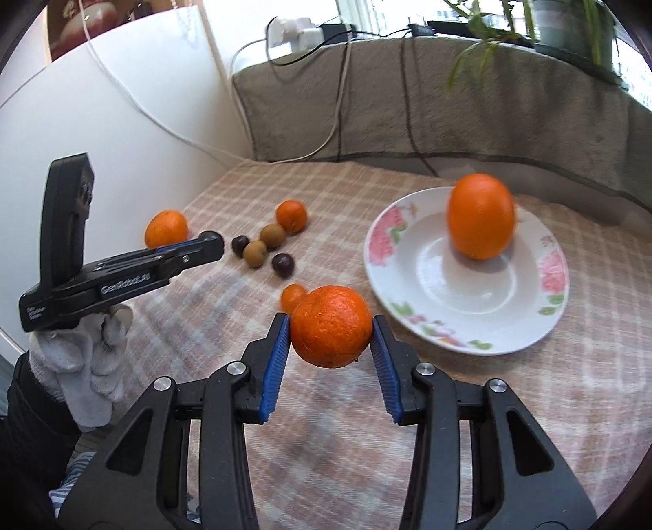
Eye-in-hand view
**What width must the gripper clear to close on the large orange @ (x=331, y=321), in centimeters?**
3.7 cm.

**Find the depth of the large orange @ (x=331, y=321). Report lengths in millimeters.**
102 mm.

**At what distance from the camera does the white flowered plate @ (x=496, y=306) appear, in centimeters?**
16.3 cm.

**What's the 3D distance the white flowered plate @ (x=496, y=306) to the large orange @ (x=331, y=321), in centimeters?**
14.6 cm.

